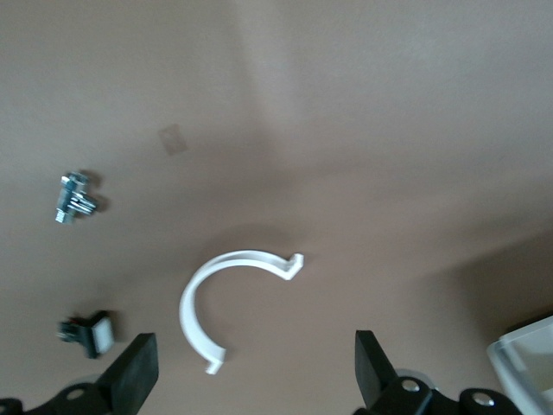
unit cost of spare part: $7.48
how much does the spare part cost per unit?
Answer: $7.48
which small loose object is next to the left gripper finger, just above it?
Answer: a small black part with a white face is next to the left gripper finger.
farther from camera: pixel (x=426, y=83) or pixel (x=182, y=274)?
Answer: pixel (x=182, y=274)
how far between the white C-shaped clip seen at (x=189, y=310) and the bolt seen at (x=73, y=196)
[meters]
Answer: 0.189
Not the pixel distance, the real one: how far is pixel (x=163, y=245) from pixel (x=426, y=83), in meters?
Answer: 0.336
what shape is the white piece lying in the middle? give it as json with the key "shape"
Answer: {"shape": "c-shaped"}
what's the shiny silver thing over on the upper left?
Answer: it looks like a small metal fitting.
